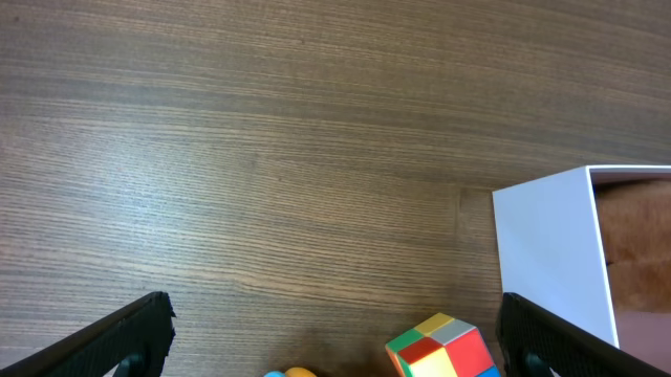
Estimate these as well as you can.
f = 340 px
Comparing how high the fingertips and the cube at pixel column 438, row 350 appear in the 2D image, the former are higher.
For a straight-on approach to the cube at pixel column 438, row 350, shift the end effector 2 inches to the right and 4 inches down.
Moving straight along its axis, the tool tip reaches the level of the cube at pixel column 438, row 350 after 3 inches.
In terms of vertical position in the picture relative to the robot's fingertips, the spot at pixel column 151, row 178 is further up.
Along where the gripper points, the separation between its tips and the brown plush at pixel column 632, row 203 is 5 inches.
